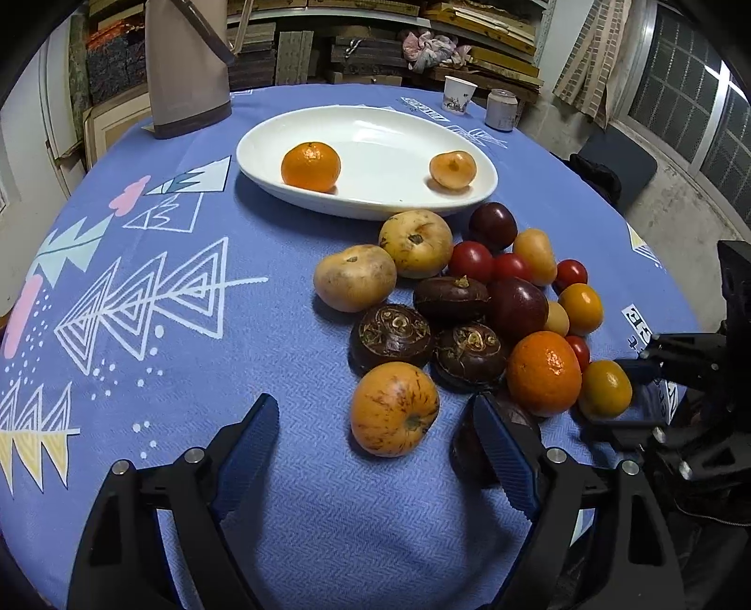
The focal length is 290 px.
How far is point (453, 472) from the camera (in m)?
0.118
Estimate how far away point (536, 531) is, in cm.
4.4
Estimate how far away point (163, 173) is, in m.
0.246
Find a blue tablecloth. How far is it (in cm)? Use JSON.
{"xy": [291, 516], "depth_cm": 9.9}
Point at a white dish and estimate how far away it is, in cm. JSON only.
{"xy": [376, 141], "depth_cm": 30.5}
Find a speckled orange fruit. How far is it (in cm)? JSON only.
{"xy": [394, 409], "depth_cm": 10.5}
